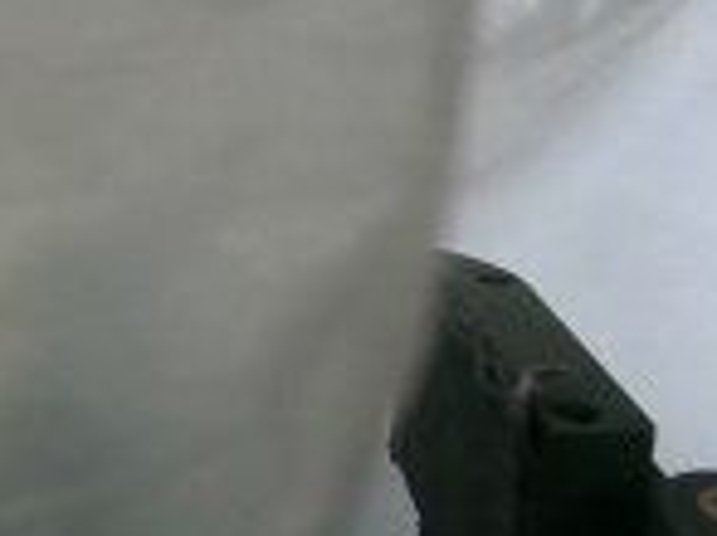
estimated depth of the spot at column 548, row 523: 81 mm
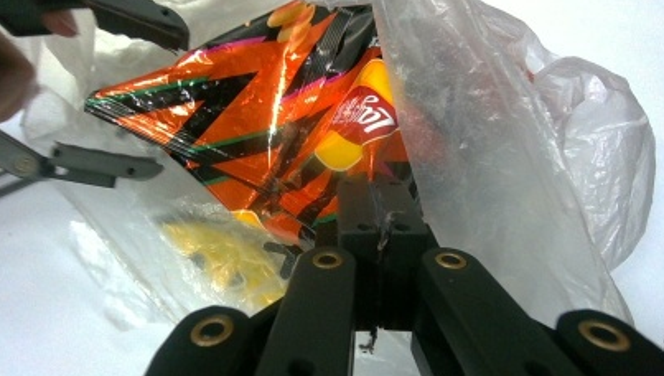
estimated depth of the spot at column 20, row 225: 272 mm
